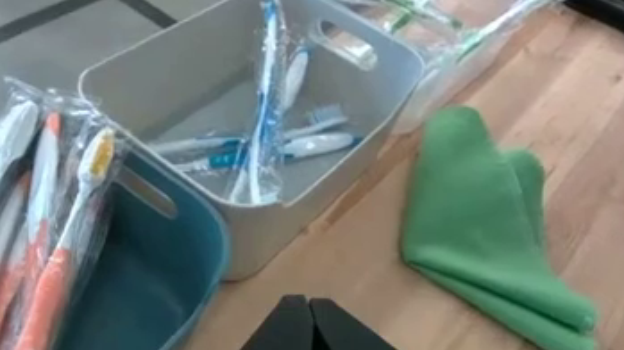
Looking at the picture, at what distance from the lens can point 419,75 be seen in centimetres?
39.1

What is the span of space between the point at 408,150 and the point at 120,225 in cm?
23.0

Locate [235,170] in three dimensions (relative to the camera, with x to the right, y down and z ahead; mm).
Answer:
(-52, -2, 385)

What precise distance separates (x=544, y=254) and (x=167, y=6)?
1.93 m

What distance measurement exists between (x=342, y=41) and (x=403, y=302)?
0.621ft

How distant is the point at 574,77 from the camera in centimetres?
57.2

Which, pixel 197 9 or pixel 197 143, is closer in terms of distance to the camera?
pixel 197 143

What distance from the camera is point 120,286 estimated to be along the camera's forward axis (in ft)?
1.04

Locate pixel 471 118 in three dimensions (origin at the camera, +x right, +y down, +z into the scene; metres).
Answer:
(0.112, -0.039, 0.432)

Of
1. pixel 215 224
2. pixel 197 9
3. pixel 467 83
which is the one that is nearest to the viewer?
pixel 215 224

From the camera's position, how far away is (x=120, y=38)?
1.91 m

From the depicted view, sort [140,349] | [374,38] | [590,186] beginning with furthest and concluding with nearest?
[590,186], [374,38], [140,349]

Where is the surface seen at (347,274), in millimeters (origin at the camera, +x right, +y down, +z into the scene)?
(22, 63, 364)

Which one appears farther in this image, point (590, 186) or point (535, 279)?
point (590, 186)

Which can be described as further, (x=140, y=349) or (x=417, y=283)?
(x=417, y=283)

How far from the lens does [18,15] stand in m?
1.89

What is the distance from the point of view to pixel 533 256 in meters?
0.39

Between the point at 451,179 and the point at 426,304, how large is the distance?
94 millimetres

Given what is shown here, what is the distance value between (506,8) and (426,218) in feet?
1.10

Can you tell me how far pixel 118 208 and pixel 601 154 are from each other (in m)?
0.39

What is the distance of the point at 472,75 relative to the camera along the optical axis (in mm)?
523

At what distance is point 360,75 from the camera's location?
427 millimetres

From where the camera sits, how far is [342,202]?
40.4 centimetres
